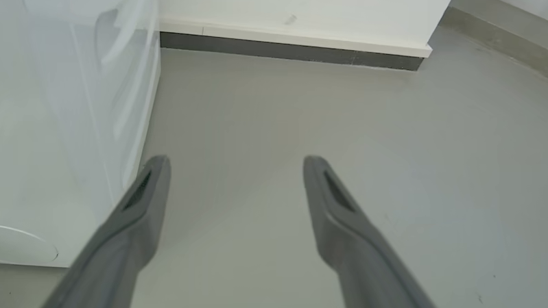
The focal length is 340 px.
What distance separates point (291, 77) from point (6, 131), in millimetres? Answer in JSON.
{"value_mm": 672}

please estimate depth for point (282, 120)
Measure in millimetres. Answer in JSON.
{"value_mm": 721}

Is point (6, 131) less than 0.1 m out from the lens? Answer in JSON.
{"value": false}

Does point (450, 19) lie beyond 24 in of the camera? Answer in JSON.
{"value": true}

